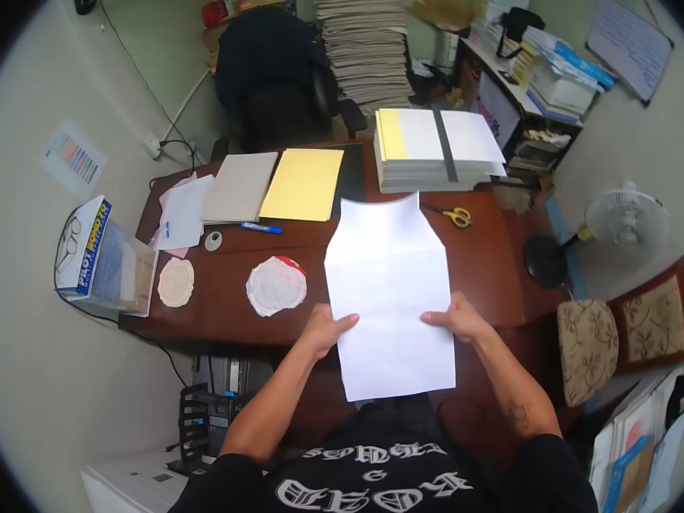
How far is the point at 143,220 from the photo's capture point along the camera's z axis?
0.851 metres

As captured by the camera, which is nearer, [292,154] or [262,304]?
[262,304]

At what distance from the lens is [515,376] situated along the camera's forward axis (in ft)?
1.031

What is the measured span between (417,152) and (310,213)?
34.0 cm

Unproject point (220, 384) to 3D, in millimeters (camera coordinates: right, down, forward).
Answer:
(-518, 536, 928)

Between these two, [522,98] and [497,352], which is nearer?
[497,352]

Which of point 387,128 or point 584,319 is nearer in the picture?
point 387,128

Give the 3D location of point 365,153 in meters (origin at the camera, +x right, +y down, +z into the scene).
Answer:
(0.076, -0.339, 0.819)

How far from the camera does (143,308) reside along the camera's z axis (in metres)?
0.681

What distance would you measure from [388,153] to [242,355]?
907 millimetres

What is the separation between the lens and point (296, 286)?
26.65 inches

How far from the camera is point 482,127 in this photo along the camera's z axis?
624mm

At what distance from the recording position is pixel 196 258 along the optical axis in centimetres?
76.7

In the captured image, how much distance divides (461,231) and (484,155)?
22.3 centimetres

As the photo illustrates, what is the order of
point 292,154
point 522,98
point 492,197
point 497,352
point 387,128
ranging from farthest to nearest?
point 522,98
point 292,154
point 492,197
point 387,128
point 497,352

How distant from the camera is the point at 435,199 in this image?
2.404 ft

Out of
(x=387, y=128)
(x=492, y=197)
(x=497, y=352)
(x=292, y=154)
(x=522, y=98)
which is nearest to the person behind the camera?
(x=497, y=352)

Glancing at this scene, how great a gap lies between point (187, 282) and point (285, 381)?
530mm

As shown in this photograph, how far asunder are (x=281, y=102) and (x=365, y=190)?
0.873 metres

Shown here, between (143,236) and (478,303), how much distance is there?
115.8cm

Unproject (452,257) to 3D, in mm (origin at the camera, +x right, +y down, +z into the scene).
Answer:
(283, 1, 631)

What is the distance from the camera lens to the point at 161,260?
777 millimetres

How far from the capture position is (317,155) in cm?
83.5
